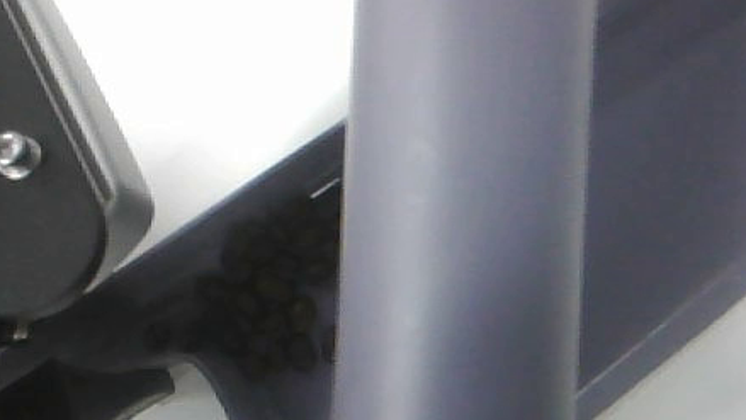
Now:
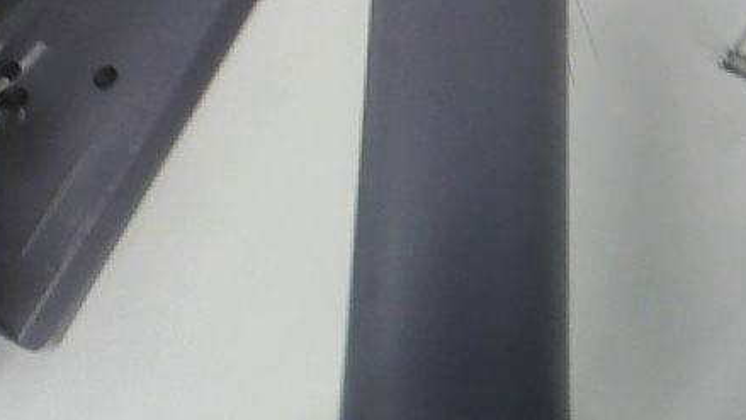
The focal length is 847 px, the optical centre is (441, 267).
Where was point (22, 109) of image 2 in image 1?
hidden
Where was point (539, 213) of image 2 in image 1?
moved
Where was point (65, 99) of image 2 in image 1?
hidden
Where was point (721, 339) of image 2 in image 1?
out of view
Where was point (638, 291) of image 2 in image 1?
out of view
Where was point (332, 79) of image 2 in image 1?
out of view
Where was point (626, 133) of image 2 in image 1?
out of view
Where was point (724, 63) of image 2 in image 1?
out of view
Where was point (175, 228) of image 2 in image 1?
out of view
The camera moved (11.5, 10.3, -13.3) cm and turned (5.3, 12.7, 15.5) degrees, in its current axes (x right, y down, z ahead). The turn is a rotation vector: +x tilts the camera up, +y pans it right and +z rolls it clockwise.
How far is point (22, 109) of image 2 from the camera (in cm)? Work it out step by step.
In image 1: hidden, so can't triangulate
Depth ≈ 37.3 cm
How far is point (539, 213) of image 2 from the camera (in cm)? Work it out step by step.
In image 1: it moved, so can't triangulate
Depth ≈ 10.1 cm
